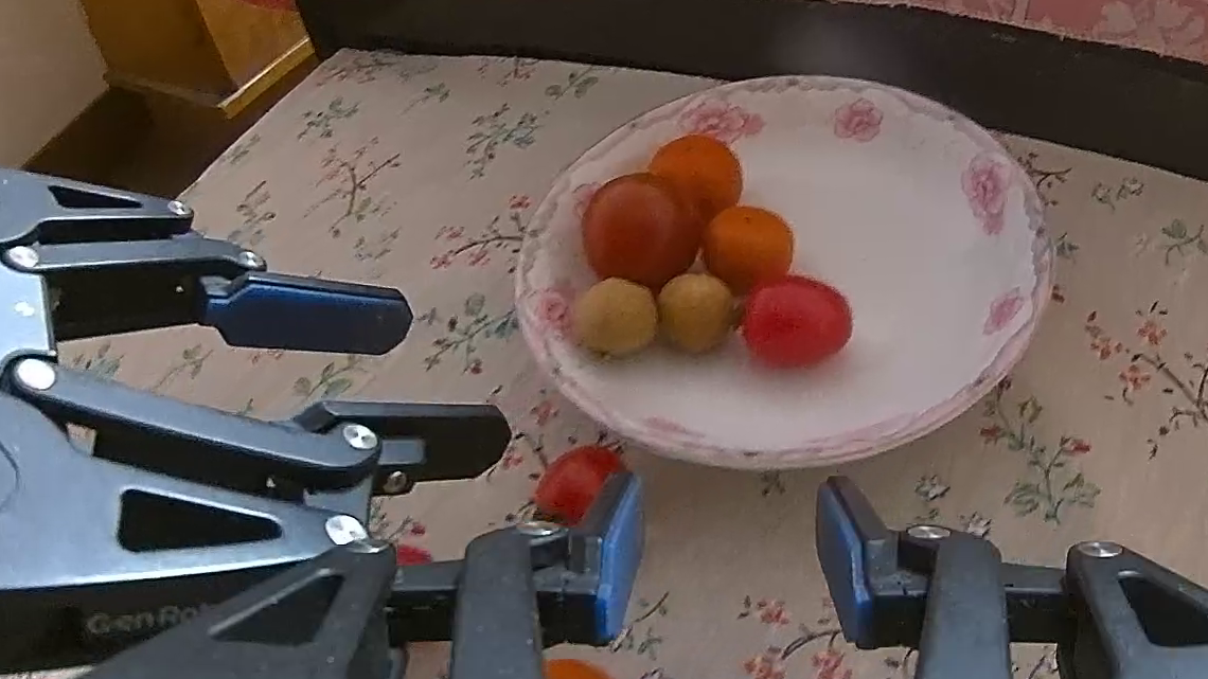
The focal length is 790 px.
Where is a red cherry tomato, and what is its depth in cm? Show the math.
Pixel: (799, 322)
Edge pixels: (742, 336), (849, 306)
Size in pixels = sqrt((849 - 742)^2 + (336 - 306)^2) = 111 px
Physical size: about 3.5 cm
Depth = focal length * physical size / size in pixels = 790 * 3.5 / 111 = 24.9 cm
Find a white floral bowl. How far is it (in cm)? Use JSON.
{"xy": [905, 208], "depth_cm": 29.6}
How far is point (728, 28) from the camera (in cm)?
35.7
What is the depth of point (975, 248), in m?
0.272
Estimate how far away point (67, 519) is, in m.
0.078
